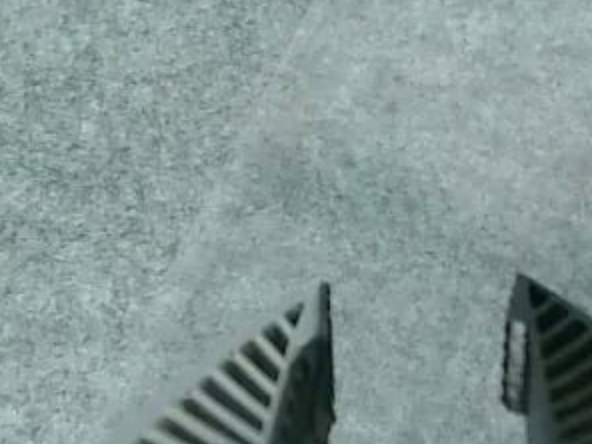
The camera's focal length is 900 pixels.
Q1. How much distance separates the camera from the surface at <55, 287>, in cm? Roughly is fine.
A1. 29 cm

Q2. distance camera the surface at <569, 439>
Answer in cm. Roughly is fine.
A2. 10 cm

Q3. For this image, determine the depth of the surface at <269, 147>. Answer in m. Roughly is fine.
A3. 0.29 m

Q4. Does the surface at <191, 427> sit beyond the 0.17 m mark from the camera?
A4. no

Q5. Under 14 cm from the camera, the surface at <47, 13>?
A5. no

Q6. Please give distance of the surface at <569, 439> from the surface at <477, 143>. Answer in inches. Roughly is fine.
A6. 8 in

